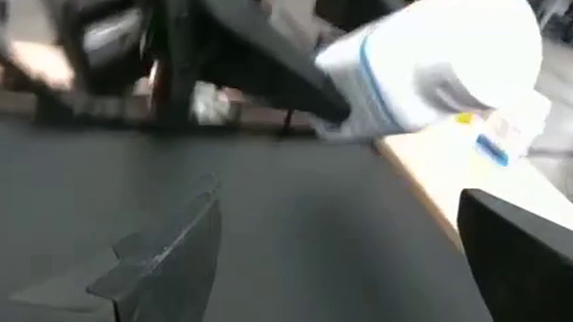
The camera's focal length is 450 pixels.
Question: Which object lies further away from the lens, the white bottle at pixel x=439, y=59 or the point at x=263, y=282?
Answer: The point at x=263, y=282 lies farther out.

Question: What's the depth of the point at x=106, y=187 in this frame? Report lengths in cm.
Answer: Somewhere near 49.1 cm.

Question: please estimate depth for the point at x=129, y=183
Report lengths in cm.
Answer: The depth is 50.6 cm.

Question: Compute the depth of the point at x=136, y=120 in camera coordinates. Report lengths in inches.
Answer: That's 23.2 in.

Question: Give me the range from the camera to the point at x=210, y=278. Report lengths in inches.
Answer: Close to 3.9 in.

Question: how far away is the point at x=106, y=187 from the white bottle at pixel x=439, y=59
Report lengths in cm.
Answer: It comes to 43.5 cm.

